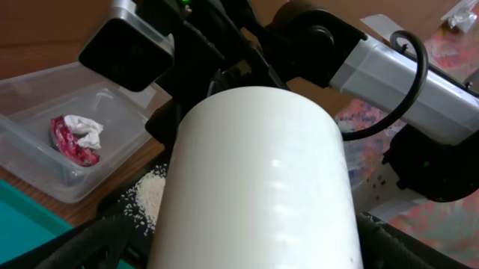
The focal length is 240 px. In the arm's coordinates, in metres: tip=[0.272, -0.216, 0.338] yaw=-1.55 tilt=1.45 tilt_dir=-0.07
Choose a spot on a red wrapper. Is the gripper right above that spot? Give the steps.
Red wrapper: pixel (84, 156)
Going straight down, the gripper lands at: (237, 221)
Offset right in the picture ≈ -0.111 m
Offset up in the picture ≈ 0.267 m
Picture right, in the arm's axes = (cos(yaw), sin(yaw)) = (cos(-1.55), sin(-1.55)) = (0.021, -1.000)
Picture up, in the arm's axes = (-sin(yaw), cos(yaw)) = (1.000, 0.021)
Move = offset right * picture right + offset up * picture up = -0.111 * (0.021, -1.000) + 0.267 * (1.000, 0.021) = (0.265, 0.117) m
New position = tip + move = (0.272, -0.216) + (0.265, 0.117) = (0.537, -0.099) m
Length of the move = sqrt(0.265^2 + 0.117^2) = 0.290 m
Lined up (within 0.02 m)? 0.290 >= 0.02, so no
